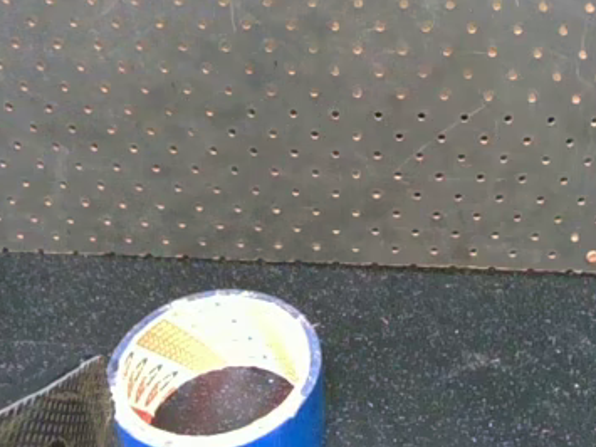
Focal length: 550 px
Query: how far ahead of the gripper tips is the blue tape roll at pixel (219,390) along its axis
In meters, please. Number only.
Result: 0.122
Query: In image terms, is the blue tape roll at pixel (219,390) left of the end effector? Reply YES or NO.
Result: YES
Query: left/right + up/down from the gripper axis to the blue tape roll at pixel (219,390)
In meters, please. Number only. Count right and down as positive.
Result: -0.075, 0.144
